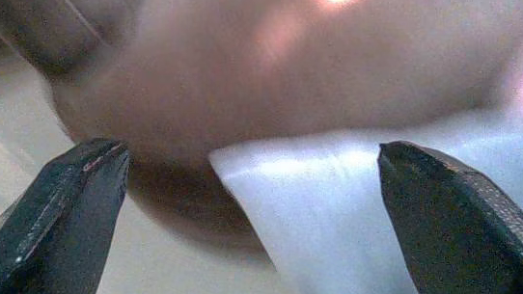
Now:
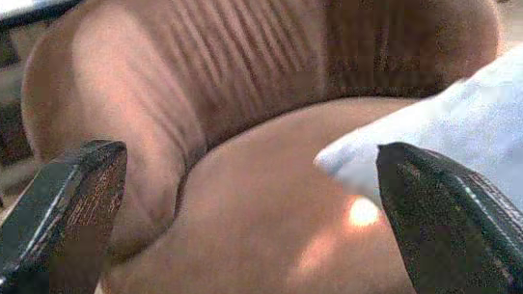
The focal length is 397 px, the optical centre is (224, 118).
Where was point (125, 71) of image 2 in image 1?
out of view
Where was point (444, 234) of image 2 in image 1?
on the gripper
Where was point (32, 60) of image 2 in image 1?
out of view
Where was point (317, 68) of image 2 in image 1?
out of view
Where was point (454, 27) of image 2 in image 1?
out of view
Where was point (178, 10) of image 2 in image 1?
out of view
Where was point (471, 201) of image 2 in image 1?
on the gripper
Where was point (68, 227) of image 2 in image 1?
on the gripper
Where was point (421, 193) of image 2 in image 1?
on the gripper
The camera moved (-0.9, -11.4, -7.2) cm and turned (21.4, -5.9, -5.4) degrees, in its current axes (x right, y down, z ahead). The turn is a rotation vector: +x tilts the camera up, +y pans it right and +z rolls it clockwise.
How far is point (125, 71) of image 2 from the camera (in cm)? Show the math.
Match in image 1: out of view, so can't triangulate
Estimated depth ≈ 63.0 cm
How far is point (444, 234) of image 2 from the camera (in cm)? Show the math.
Match in image 1: it moves with the camera, so can't triangulate
Estimated depth ≈ 7.5 cm
